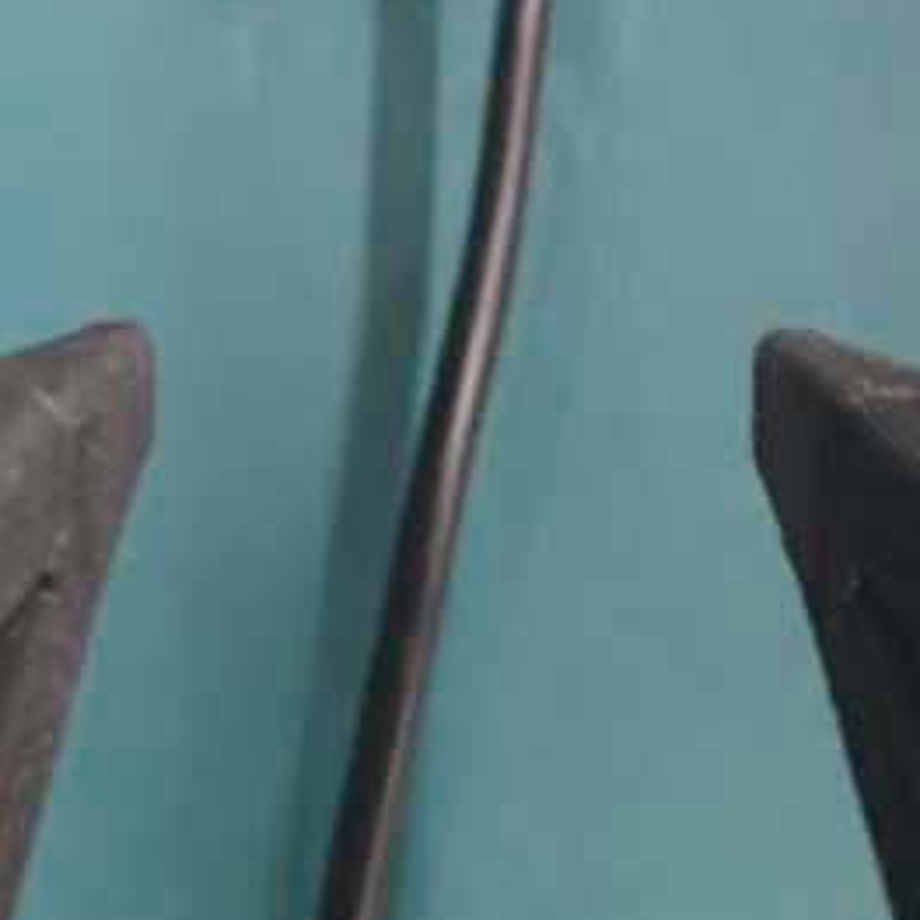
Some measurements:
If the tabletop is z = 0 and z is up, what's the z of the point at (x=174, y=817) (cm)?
It's 0.0 centimeters up.
